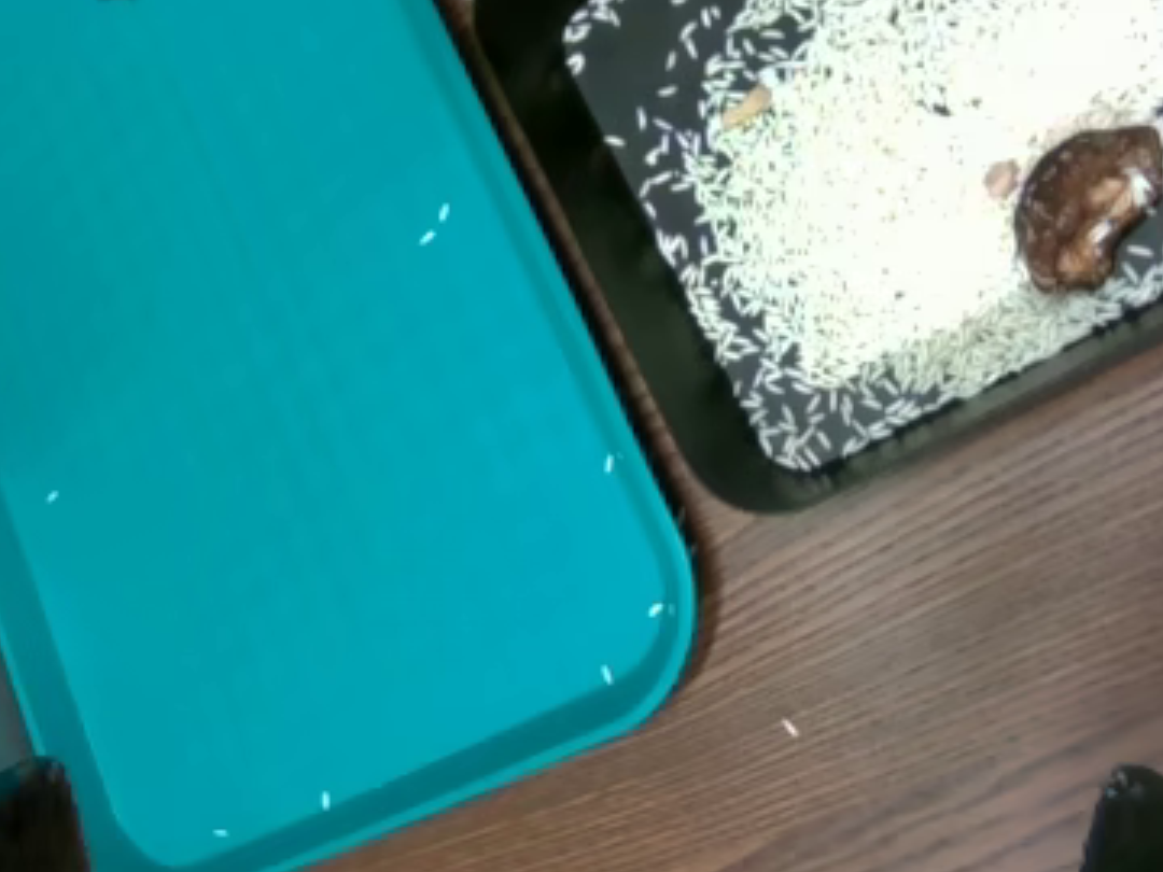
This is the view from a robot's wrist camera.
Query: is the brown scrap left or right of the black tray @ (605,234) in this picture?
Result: right
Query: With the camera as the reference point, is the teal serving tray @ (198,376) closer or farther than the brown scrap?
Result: farther
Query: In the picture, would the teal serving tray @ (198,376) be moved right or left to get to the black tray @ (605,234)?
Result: right
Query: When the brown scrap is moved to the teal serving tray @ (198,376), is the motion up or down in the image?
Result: down
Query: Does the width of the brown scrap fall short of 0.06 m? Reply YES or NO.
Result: YES
